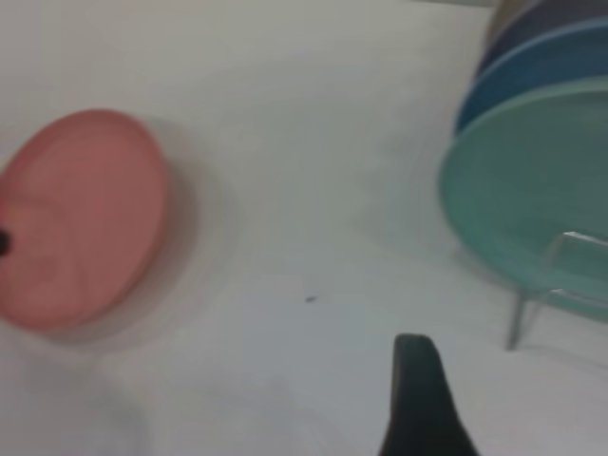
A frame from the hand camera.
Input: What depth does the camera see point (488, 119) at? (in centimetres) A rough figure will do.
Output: approx. 29 cm
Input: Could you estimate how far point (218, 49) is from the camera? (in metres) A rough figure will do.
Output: approx. 0.63 m
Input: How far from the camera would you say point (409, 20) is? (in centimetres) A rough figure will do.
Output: approx. 58 cm
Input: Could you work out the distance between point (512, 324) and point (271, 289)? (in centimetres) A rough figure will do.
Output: approx. 18 cm
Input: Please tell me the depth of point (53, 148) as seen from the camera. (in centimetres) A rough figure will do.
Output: approx. 58 cm
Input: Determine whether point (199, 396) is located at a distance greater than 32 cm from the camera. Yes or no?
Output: yes
